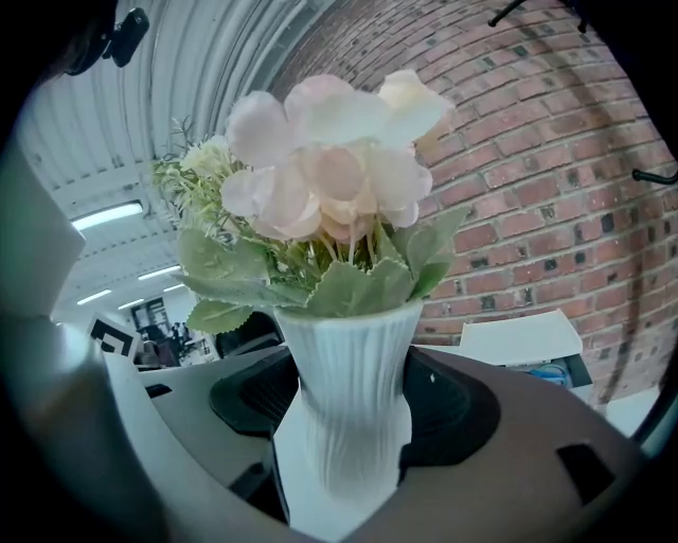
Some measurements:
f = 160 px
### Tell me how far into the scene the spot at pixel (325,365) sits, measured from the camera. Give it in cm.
It's about 6.0cm away.

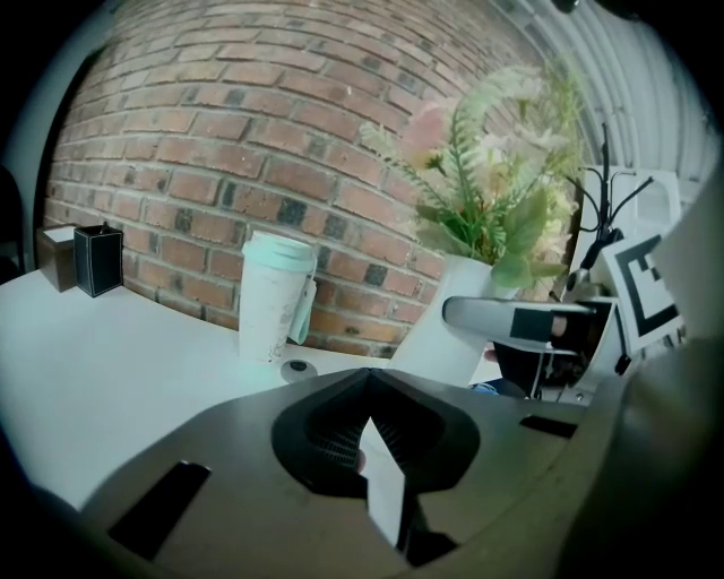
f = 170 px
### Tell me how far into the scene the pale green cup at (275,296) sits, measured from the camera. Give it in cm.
It's about 18.6cm away.

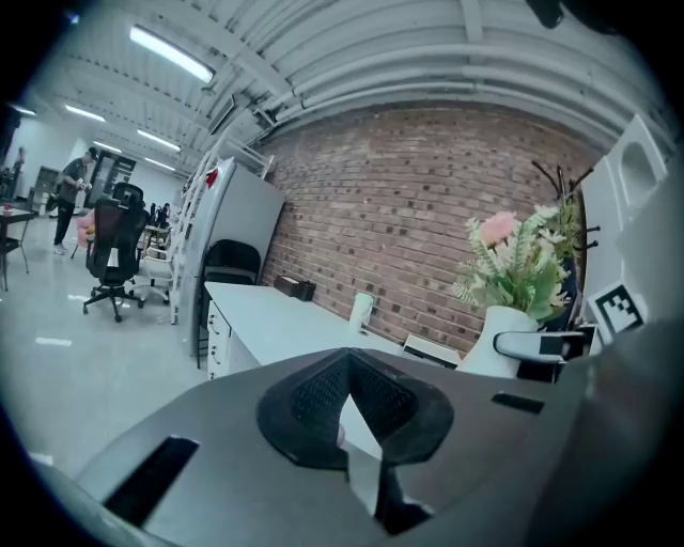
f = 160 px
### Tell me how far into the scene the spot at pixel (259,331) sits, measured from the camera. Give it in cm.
It's about 53.0cm away.

